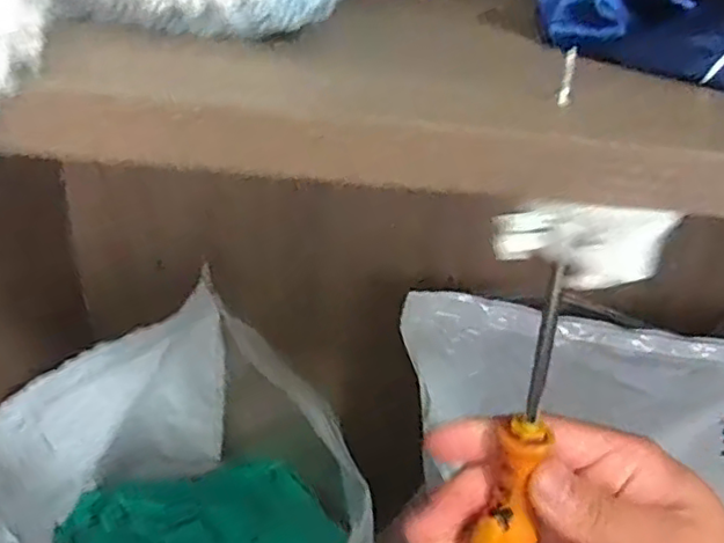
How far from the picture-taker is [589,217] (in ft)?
0.61

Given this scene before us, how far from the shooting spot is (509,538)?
10.44 inches

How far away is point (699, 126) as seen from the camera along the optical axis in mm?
233

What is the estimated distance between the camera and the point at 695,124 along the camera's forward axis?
0.766ft

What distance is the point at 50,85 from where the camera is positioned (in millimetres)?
177

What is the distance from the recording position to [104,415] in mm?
662

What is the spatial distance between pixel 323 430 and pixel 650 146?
377 millimetres

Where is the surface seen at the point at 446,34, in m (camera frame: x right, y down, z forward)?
(0.038, -0.099, 0.300)

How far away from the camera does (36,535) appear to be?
56.5 cm

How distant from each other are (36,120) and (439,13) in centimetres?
20.8

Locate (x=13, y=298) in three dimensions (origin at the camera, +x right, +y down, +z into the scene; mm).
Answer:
(-311, 25, 715)

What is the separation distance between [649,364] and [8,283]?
0.63m

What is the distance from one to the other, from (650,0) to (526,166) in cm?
14.1

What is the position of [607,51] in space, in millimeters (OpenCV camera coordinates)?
(96, -84, 264)

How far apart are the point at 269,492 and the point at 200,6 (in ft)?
2.17

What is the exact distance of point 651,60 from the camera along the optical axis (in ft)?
0.83

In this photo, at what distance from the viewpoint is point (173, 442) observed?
80.1 cm

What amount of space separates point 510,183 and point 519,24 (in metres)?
0.15
